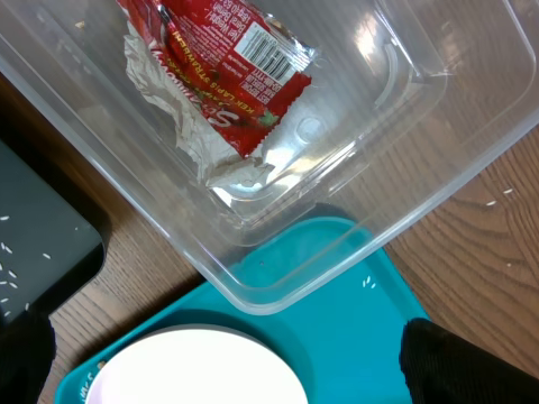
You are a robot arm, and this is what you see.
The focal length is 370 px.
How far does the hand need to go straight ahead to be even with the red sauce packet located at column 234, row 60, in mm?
128
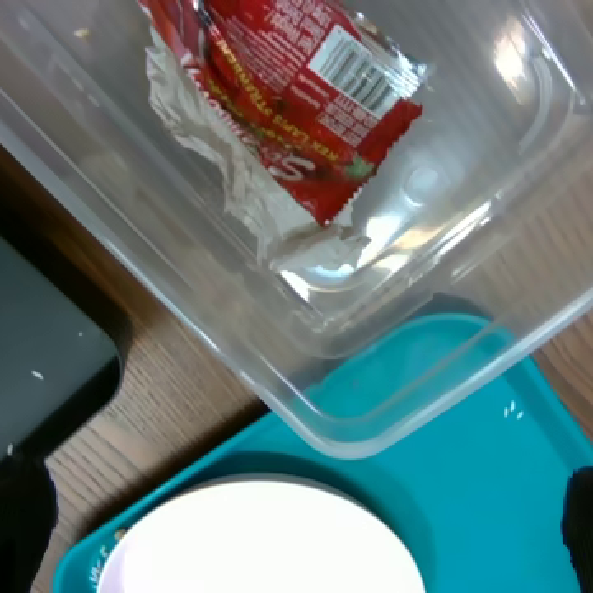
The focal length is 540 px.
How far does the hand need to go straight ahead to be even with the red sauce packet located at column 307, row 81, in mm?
127
